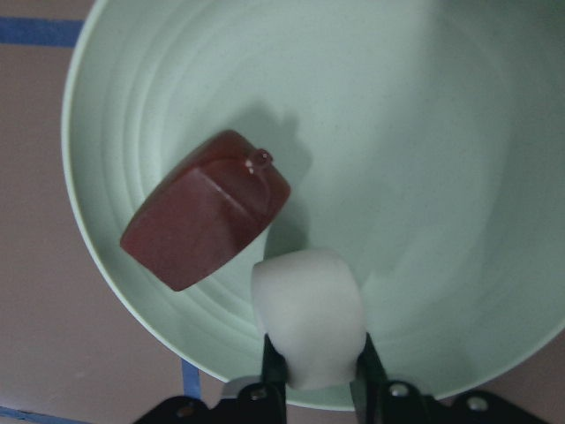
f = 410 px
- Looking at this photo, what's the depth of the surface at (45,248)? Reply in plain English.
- Looks like 20.7 cm.
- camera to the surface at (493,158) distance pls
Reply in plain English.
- About 15.1 cm.
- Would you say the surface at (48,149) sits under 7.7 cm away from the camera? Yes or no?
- No.
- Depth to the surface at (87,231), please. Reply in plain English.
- Maybe 16.3 cm.
